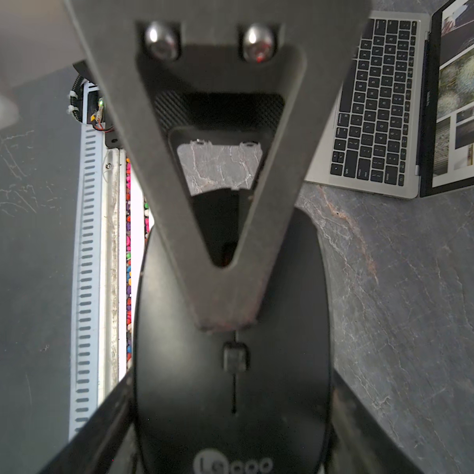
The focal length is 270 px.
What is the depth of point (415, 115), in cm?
39.5
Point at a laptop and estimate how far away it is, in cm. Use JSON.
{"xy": [470, 101], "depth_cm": 33.5}
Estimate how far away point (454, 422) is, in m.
0.311
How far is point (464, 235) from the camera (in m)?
0.355
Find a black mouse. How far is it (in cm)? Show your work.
Pixel: (243, 423)
Edge pixels: (134, 341), (330, 341)
Span in the image = 330 - 134 = 196 px
True span ≈ 5.4 cm
Distance from the camera = focal length * true span / span in the image = 270 * 5.4 / 196 = 7.4 cm
